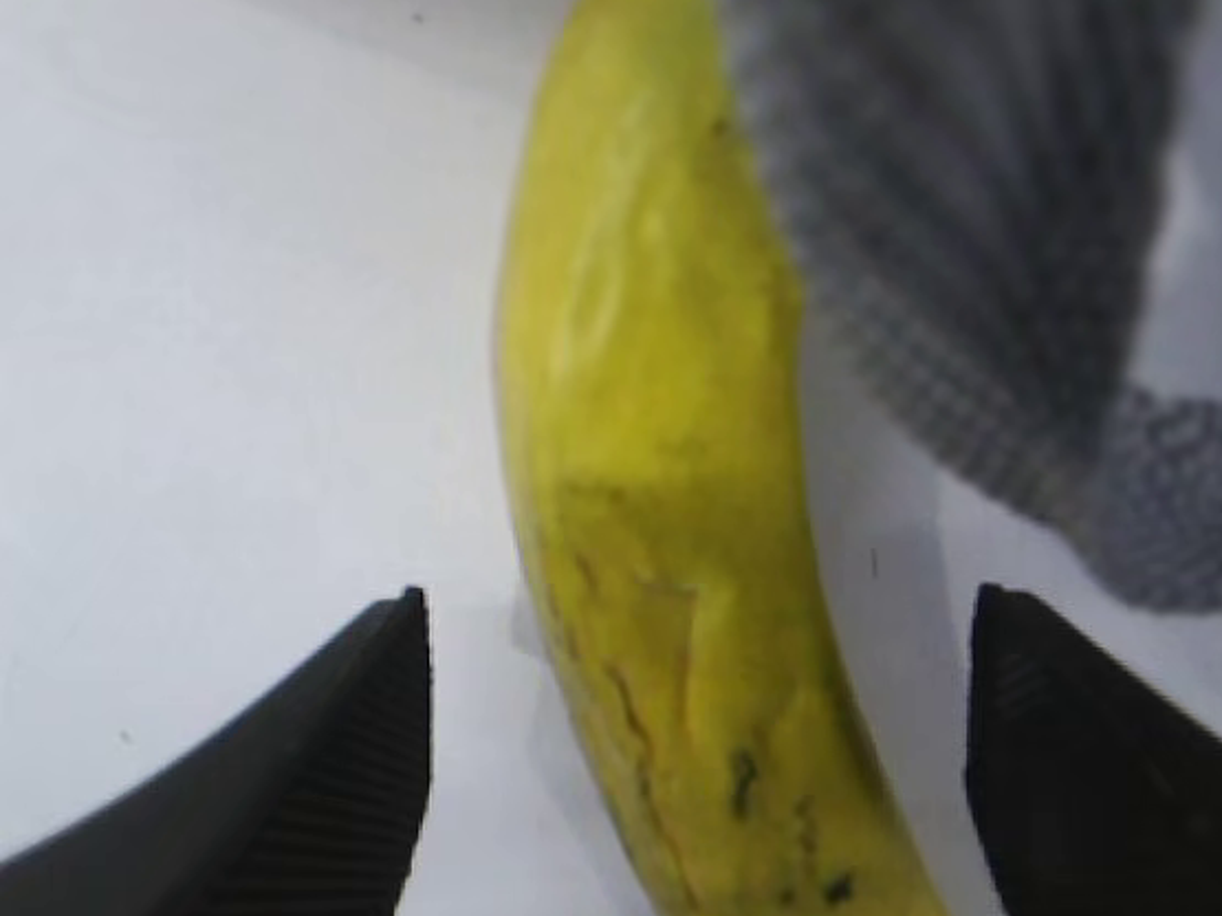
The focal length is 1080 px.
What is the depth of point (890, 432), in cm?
15.9
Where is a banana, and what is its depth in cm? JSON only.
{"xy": [659, 542], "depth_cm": 11.5}
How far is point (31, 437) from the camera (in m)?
0.144
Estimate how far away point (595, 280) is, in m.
0.110
